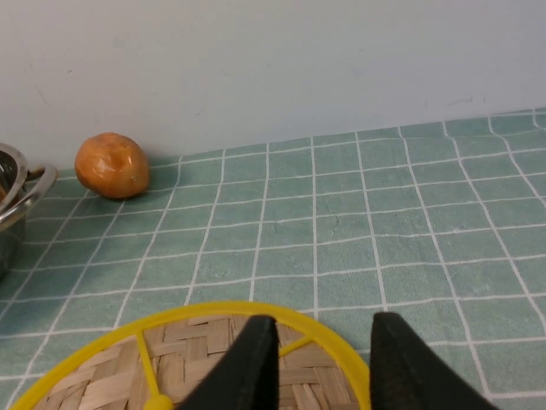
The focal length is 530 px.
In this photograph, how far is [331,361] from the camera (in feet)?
0.918

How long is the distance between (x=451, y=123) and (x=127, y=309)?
0.354m

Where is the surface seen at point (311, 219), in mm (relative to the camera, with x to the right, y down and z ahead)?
(31, 12, 431)

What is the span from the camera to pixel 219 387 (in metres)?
0.086

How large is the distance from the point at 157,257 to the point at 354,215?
157mm

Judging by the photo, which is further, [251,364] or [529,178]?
[529,178]

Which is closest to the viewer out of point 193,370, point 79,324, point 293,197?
point 193,370

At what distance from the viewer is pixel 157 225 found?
0.458 meters

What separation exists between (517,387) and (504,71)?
33.5 centimetres

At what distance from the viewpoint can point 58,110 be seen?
539 mm

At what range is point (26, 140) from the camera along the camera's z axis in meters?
0.560

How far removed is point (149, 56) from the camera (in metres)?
0.504

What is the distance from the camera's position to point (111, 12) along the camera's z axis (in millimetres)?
482

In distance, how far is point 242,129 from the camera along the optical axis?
0.545 meters

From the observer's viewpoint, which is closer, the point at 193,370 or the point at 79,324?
the point at 193,370

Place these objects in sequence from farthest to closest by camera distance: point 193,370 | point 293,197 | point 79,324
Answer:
1. point 293,197
2. point 79,324
3. point 193,370

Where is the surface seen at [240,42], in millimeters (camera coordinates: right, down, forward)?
(-29, -148, 494)

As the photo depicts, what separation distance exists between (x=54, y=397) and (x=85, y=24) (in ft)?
1.082

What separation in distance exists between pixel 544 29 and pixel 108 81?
406 mm

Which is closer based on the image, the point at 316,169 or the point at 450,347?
the point at 450,347

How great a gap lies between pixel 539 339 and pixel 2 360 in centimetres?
32.6

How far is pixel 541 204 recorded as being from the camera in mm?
403

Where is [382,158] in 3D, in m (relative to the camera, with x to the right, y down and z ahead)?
(0.102, -0.043, 0.495)
